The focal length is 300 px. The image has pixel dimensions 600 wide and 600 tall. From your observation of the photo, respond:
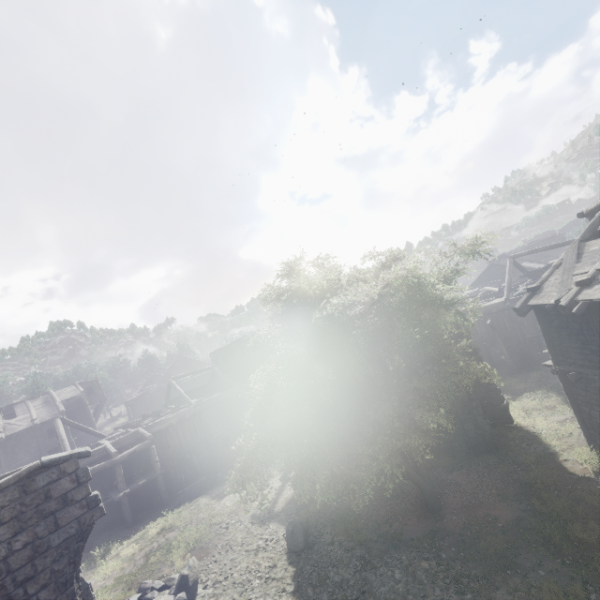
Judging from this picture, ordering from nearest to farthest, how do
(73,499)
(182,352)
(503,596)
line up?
(503,596), (73,499), (182,352)

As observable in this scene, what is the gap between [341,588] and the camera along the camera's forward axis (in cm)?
985

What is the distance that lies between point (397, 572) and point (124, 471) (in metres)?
20.9

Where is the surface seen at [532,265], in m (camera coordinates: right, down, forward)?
(29.39, -4.33, 38.00)

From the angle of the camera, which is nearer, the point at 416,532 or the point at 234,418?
the point at 416,532

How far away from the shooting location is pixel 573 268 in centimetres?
1099

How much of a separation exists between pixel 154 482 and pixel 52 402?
62.9 ft

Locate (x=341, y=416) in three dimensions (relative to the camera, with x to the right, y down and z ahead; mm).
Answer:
(1512, 4231, 10875)

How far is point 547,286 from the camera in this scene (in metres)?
11.7

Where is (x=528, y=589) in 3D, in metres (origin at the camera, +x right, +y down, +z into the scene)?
(6.09, 7.72, 8.01)

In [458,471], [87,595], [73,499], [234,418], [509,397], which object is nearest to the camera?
[73,499]

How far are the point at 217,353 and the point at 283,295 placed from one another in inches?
1229

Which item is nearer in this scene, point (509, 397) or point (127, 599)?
point (127, 599)

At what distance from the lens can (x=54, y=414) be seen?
102 ft

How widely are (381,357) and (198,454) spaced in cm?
2264

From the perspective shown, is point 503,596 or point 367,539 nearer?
point 503,596

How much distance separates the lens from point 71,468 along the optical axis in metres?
9.45

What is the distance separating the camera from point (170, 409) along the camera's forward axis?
3081cm

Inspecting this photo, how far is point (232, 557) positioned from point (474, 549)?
32.0 ft

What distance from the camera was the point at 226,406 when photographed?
28.6 metres

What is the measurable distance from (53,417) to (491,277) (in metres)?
54.4

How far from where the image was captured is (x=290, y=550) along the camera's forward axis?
480 inches

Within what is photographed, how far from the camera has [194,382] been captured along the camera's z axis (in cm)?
4544
